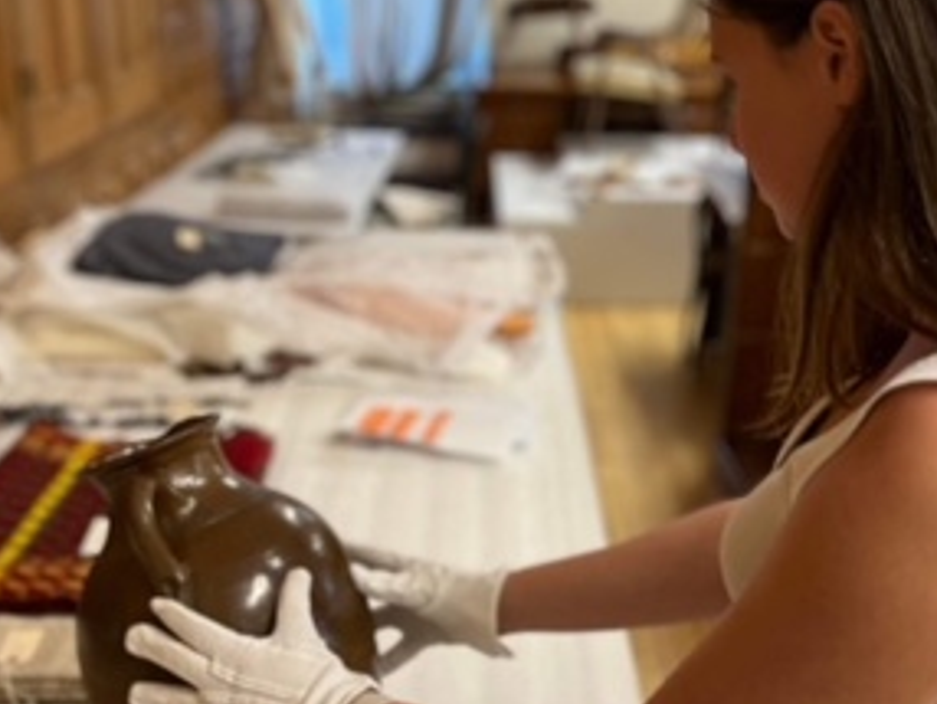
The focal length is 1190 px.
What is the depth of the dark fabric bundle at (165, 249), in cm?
195.2
